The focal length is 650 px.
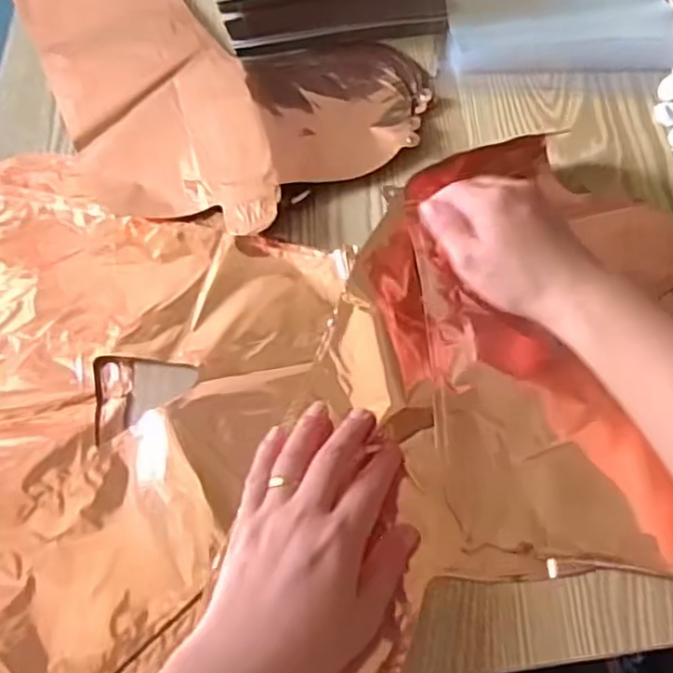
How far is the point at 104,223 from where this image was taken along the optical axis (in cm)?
52.2

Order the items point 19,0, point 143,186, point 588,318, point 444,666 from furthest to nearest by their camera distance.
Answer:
point 19,0 → point 143,186 → point 444,666 → point 588,318

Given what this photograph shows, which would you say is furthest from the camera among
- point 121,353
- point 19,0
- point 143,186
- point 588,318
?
point 19,0

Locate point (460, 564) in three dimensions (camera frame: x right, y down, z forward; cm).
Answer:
(7.4, 13.0, 38.8)

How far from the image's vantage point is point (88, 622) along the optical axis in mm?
410

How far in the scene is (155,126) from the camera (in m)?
0.55

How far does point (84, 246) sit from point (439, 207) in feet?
0.89

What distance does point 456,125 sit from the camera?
519 mm

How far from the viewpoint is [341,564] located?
1.134ft

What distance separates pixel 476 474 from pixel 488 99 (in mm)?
316

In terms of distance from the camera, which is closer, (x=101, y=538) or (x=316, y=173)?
(x=101, y=538)

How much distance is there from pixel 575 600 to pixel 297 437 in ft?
0.60

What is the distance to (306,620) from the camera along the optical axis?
33.8 cm

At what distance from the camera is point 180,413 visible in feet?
1.48

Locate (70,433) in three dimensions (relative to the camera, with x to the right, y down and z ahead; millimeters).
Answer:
(-162, 57, 454)

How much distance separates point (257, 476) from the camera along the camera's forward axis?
0.40 metres

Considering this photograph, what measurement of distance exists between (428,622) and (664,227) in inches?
12.48

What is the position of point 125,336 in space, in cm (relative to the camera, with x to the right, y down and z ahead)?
(-14.0, -0.3, 48.1)

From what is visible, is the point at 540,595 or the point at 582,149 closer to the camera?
the point at 540,595

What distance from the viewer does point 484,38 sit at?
21.57 inches

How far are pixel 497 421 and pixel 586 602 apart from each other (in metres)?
0.11

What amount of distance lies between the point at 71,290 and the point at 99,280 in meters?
0.02

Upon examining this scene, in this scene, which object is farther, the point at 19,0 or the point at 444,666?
the point at 19,0
